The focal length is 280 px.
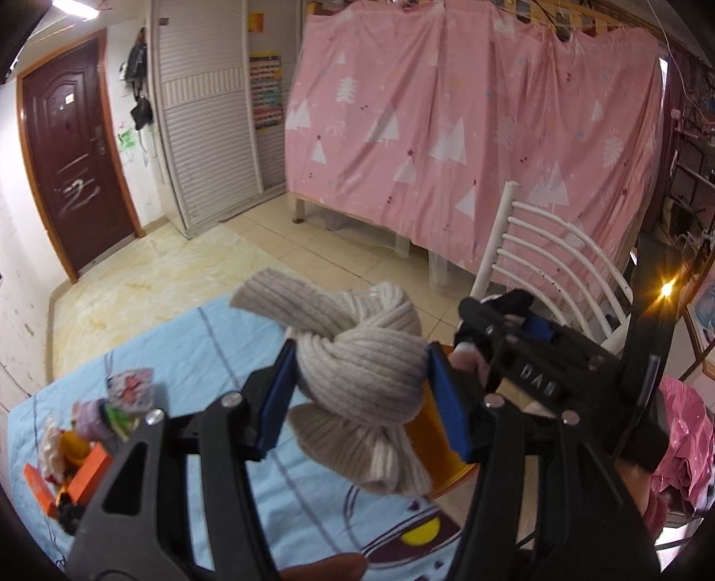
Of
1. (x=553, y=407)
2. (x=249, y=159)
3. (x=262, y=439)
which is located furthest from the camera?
(x=249, y=159)

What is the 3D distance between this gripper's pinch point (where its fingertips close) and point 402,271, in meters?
1.469

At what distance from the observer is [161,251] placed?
1732mm

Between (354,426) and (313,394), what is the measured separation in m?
0.021

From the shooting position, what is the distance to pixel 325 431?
0.331 ft

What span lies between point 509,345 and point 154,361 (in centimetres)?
35.4

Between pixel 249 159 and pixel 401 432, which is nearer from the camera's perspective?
pixel 401 432

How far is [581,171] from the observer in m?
0.835

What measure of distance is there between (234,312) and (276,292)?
240mm

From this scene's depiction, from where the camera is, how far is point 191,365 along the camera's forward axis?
0.838ft

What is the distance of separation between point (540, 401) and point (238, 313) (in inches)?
12.60

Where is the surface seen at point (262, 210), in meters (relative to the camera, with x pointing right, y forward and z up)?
(-0.840, 2.165, 0.610)

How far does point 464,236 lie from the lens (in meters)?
1.210

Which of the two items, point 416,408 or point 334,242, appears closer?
point 416,408

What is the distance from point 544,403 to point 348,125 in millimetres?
1548

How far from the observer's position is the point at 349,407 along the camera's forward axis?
9.6 cm

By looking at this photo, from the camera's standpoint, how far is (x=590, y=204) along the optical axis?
837 mm

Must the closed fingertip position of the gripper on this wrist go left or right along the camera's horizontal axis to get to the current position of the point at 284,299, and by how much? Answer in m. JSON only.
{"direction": "left", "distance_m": 0.032}

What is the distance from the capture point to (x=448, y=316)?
4.356ft

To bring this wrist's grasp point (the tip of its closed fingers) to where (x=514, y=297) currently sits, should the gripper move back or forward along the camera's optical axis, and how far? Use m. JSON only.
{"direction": "forward", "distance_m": 0.068}

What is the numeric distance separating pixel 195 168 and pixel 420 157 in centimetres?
158.5

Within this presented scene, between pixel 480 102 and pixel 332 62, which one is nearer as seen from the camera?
pixel 480 102

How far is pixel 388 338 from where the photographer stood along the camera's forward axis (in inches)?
4.17

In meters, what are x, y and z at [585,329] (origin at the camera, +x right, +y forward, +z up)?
(0.376, 0.345, -0.078)

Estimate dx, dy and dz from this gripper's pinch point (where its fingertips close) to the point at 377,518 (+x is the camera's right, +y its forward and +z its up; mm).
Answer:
(13, 26, -150)

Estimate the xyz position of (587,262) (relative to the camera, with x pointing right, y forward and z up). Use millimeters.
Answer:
(377, 345, 33)

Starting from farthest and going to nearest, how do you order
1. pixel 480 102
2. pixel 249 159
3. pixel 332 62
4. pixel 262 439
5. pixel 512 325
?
pixel 249 159, pixel 332 62, pixel 480 102, pixel 512 325, pixel 262 439
